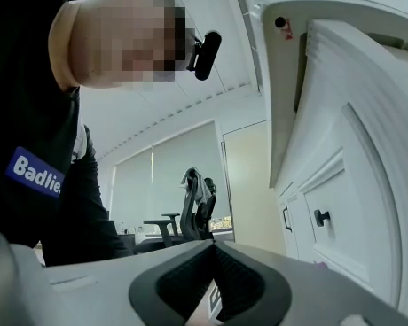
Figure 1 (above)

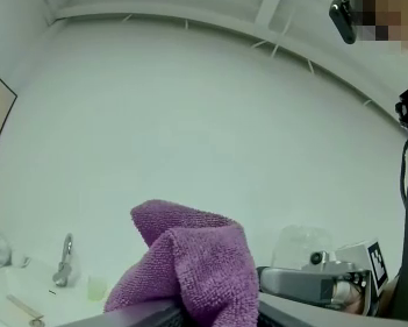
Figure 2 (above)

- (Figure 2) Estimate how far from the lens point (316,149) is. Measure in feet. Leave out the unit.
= 3.5
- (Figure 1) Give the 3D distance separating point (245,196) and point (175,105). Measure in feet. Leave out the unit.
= 8.0
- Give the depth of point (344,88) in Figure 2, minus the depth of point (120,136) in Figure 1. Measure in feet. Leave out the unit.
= -6.7
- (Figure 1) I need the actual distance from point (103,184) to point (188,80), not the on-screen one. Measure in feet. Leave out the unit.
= 13.1
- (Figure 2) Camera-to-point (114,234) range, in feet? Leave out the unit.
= 2.4
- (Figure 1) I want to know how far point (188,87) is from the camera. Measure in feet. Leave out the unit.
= 8.0
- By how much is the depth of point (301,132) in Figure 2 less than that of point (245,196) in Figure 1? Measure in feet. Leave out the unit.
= 0.8
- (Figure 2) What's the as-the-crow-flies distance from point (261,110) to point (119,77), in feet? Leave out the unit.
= 3.2
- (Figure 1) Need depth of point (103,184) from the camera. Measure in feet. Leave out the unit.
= 12.7
